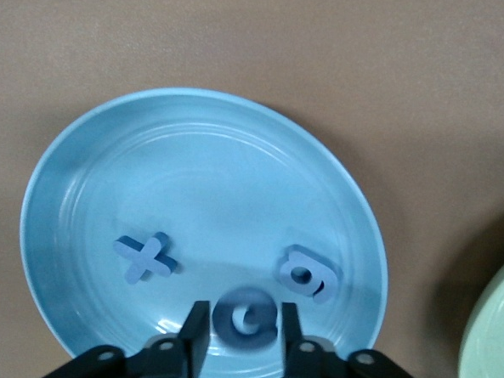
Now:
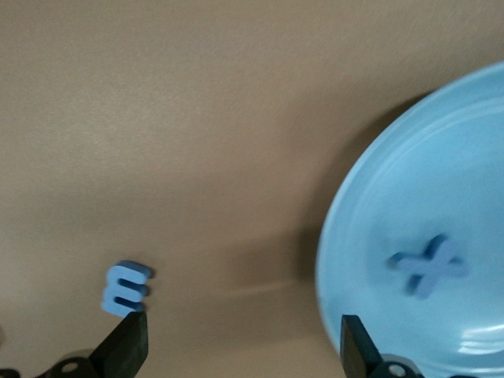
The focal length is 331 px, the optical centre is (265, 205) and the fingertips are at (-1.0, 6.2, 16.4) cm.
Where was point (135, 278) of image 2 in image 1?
out of view
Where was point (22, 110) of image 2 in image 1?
out of view
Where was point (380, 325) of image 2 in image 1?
[107, 295]
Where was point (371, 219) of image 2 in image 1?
[104, 195]
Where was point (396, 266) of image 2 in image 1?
[114, 246]
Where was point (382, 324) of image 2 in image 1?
[107, 295]
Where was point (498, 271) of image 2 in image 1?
[203, 282]
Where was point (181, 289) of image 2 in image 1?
out of view
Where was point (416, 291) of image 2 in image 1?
[127, 275]
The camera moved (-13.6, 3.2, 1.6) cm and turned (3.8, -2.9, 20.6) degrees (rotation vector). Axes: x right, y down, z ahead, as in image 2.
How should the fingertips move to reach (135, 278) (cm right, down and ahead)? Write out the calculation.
Match in image 1: out of view, so can't triangulate
Depth ≈ 20.2 cm
Right of the camera = (x - centre x) × depth / focal length = (135 - 265) × 20.2 / 331 = -7.9 cm
Down from the camera = (y - centre y) × depth / focal length = (278 - 205) × 20.2 / 331 = 4.5 cm
Offset = (right, down, depth) - fingertips = (-7.9, 4.5, 20.2) - (-1.0, 6.2, 16.4) = (-6.9, -1.7, 3.8) cm
Would the fingertips close on that exact spot? no
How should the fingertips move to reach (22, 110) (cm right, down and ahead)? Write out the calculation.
Match in image 1: out of view, so can't triangulate
Depth ≈ 18.7 cm
Right of the camera ≈ -13.9 cm
Down from the camera ≈ -5.4 cm
Offset = (right, down, depth) - fingertips = (-13.9, -5.4, 18.7) - (-1.0, 6.2, 16.4) = (-12.9, -11.6, 2.3) cm
Would the fingertips close on that exact spot? no
